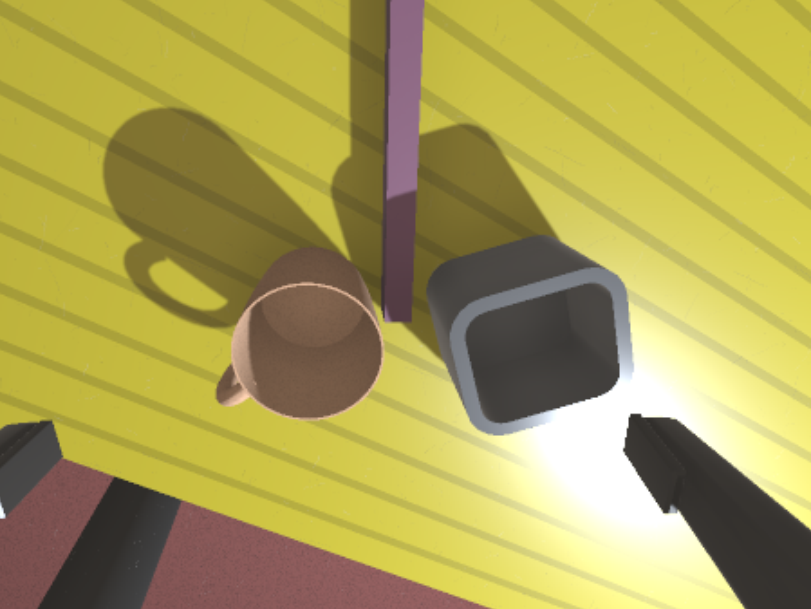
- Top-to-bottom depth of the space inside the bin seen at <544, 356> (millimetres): 68
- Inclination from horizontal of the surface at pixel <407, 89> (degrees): 0
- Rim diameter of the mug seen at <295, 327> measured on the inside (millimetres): 75
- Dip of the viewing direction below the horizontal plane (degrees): 68
